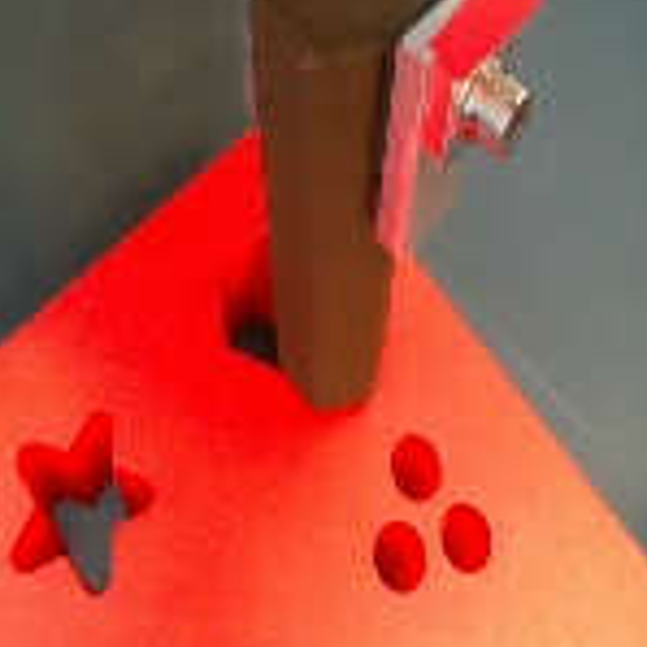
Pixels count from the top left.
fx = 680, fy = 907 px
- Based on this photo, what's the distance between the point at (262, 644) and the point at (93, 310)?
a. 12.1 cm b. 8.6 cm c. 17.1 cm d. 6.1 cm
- b.
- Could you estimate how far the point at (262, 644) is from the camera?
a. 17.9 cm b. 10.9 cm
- a.
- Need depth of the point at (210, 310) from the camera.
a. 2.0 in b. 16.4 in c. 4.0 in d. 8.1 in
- d.
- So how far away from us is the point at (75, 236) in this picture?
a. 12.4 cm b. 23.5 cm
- b.
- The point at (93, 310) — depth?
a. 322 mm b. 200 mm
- b.
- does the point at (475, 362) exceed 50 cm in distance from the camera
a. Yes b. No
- b.
